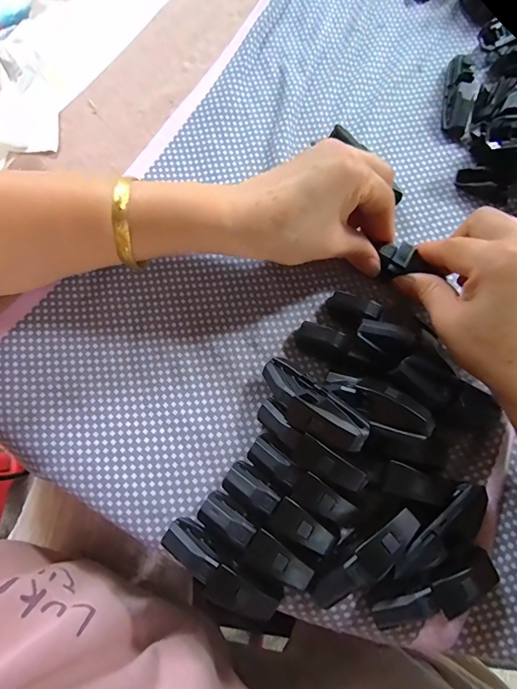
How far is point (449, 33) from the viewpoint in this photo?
0.344 metres

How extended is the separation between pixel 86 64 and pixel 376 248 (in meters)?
0.283

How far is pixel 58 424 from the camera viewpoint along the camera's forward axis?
245 mm

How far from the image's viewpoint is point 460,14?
34.8 centimetres

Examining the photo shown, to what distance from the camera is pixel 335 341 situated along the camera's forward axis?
0.245 meters

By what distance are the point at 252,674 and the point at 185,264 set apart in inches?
15.87

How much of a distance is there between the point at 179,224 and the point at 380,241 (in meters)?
0.135

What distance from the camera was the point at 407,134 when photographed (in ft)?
1.035

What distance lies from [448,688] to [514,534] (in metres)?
0.152

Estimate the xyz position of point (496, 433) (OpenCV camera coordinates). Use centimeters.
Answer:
(14.7, 5.5, 24.1)

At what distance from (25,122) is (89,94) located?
0.054m

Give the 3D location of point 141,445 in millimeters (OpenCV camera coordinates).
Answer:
(-72, 63, 243)

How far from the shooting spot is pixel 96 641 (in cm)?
20.9

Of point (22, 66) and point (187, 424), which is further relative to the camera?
point (22, 66)

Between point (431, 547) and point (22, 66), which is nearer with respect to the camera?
point (431, 547)

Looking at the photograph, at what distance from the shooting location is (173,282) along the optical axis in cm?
27.4

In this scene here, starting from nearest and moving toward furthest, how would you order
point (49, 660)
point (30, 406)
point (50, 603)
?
point (49, 660) < point (50, 603) < point (30, 406)

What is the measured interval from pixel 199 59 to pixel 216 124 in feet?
0.237

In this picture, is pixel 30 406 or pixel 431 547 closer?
pixel 431 547

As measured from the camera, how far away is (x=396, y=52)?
1.103ft

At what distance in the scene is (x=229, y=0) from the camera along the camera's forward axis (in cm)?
34.8

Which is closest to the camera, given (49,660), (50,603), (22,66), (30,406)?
(49,660)

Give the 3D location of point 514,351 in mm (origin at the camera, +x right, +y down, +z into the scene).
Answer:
(126, 4, 193)
